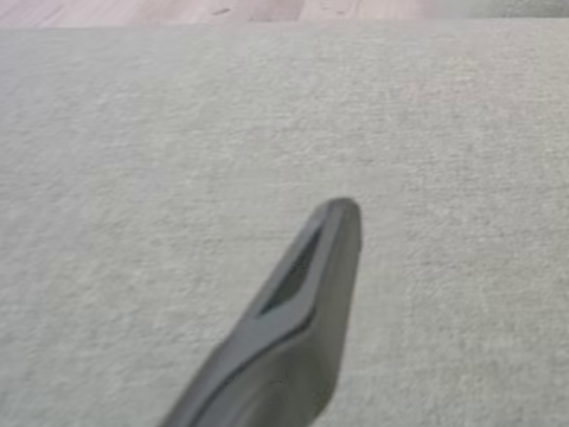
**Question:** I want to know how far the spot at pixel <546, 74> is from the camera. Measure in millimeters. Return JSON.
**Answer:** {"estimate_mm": 279}

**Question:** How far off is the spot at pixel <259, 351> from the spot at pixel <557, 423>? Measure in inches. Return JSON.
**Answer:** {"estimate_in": 3.9}

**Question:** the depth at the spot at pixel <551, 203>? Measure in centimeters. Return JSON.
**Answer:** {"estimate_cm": 20.5}

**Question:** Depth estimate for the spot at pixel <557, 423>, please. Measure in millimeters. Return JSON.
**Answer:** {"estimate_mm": 150}

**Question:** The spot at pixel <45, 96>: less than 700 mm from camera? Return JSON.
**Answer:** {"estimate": true}

